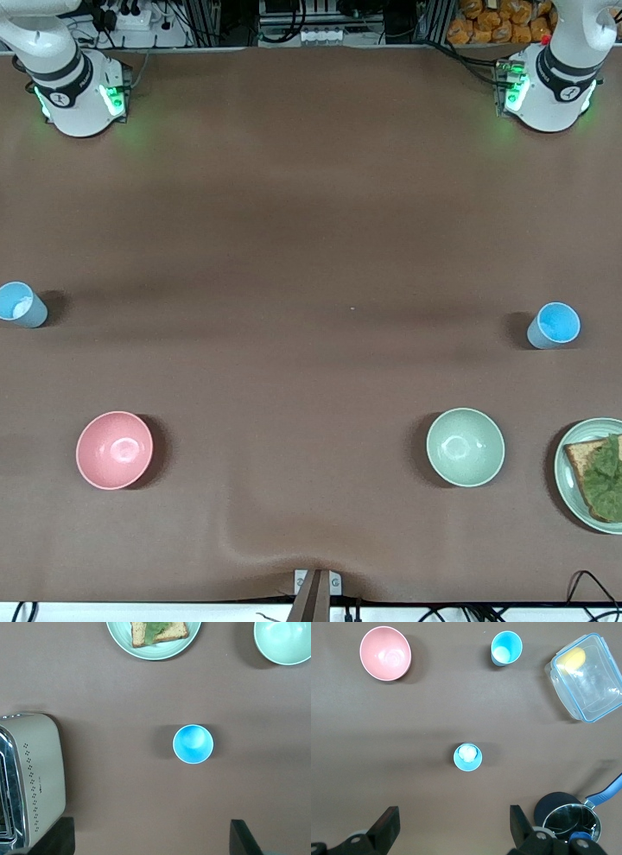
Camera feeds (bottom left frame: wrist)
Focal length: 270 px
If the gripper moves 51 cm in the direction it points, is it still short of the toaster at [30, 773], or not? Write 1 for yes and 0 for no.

0

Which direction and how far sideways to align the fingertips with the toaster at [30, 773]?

Left: 23.5 cm.

